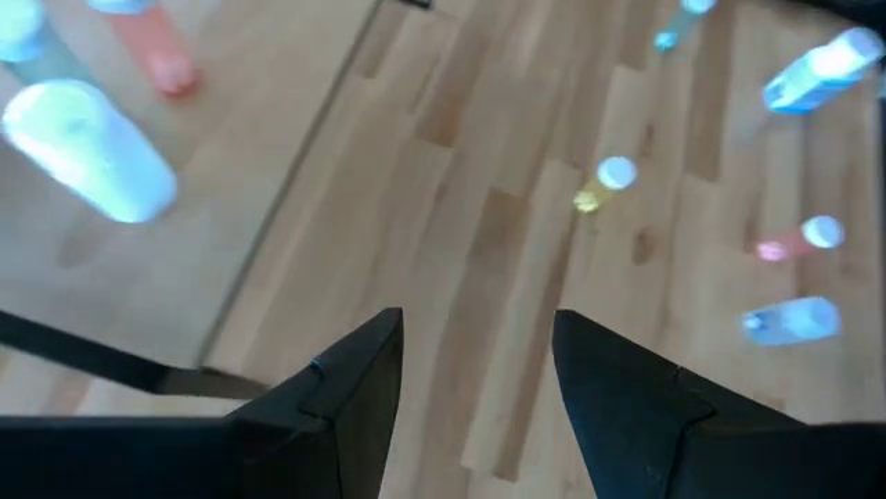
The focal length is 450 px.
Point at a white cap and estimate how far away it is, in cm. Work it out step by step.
Position in the image: (823, 228)
Opposite edges: (802, 231), (843, 231)
Apparent size = 843 - 802 = 41 px
Physical size: about 3.3 cm
Depth = focal length * physical size / apparent size = 450 * 3.3 / 41 = 36.2 cm
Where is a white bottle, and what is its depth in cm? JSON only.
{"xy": [65, 126], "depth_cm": 15.4}
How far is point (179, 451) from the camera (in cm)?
3.4
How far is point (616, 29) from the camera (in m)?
0.493
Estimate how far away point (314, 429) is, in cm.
5.3
